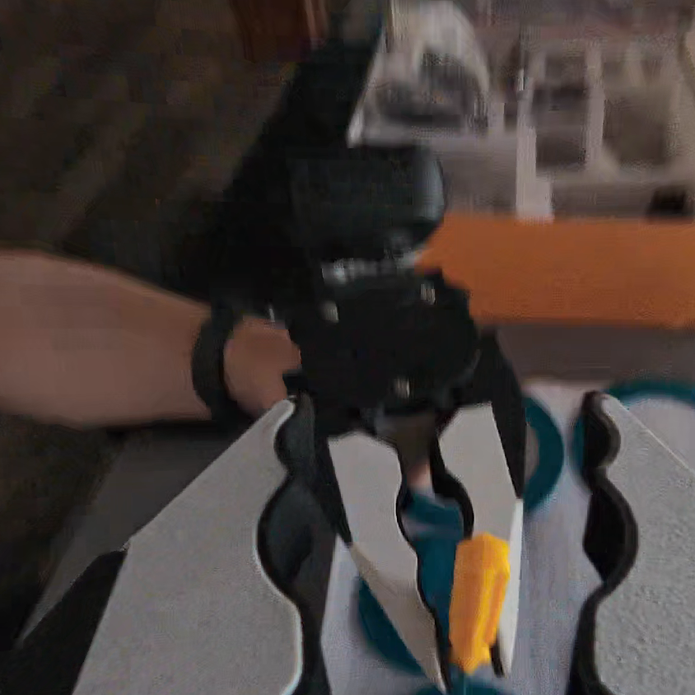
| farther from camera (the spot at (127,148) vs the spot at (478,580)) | The spot at (127,148). |
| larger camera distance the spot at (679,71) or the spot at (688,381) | The spot at (679,71). |
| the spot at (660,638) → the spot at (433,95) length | 56cm. |
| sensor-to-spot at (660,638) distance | 7cm. |
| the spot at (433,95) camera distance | 58cm. |
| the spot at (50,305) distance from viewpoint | 43cm. |
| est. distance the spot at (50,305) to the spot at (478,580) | 33cm. |
